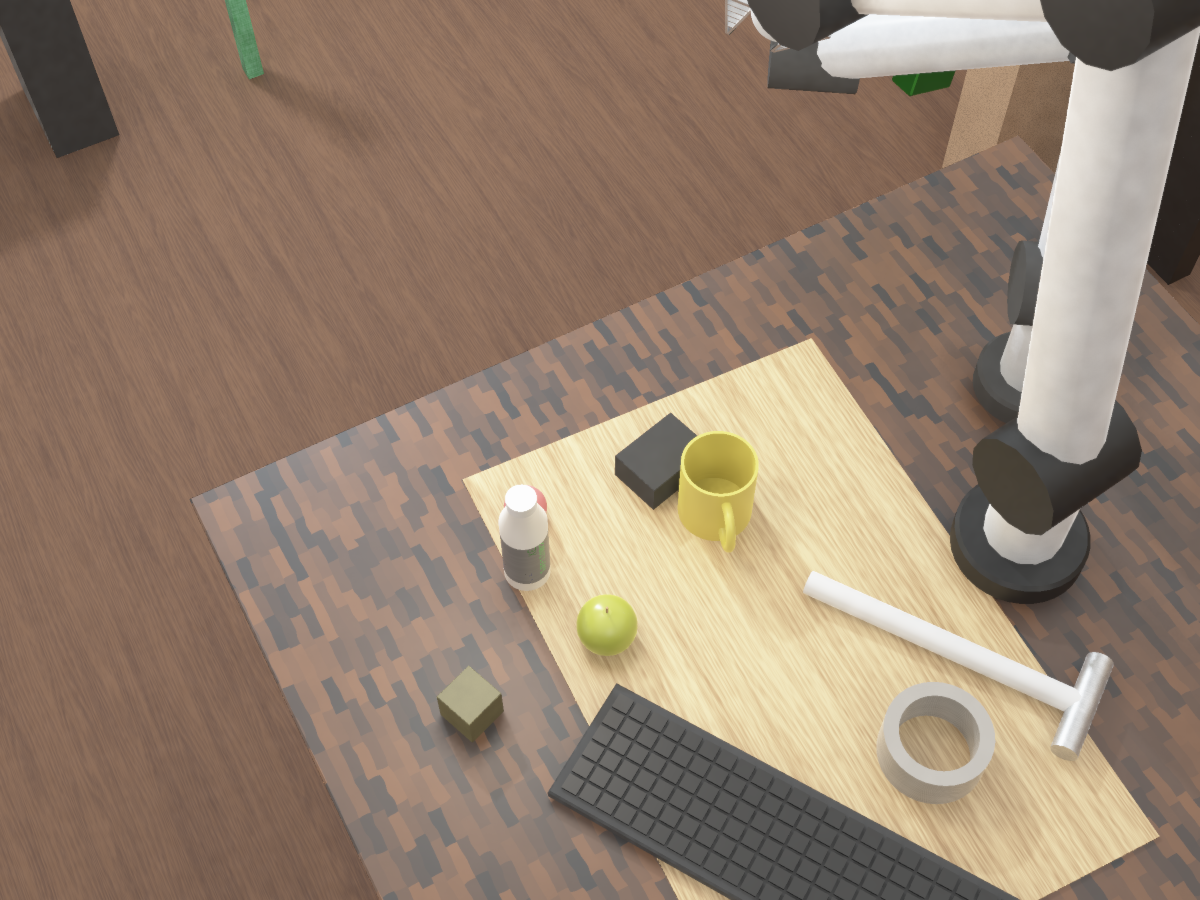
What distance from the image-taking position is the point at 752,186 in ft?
9.427

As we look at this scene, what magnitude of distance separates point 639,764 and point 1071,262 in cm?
61.0

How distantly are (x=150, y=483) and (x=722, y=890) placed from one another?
4.702 feet

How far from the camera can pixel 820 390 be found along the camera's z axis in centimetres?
173.8

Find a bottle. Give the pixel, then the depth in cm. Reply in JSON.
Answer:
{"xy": [524, 539], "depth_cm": 151.6}

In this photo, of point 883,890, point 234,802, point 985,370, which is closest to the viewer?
point 883,890

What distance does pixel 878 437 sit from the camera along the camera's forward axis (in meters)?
1.704

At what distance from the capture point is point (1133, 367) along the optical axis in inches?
69.18

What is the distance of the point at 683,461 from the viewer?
1.581 metres

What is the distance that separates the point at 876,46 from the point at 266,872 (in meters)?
1.387

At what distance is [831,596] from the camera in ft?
5.163

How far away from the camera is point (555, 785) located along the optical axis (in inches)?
58.05

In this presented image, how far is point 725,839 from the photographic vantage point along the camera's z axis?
4.733 feet

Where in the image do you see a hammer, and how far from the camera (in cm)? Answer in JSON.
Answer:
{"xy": [983, 661], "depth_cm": 153.2}

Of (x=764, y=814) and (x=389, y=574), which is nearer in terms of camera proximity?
(x=764, y=814)

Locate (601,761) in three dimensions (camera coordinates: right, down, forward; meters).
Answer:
(0.001, 0.297, 1.484)

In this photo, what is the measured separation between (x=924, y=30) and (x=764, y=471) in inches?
18.96

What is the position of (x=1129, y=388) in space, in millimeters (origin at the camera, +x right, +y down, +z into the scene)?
(592, -69, 1742)

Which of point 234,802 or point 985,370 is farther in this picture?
point 234,802
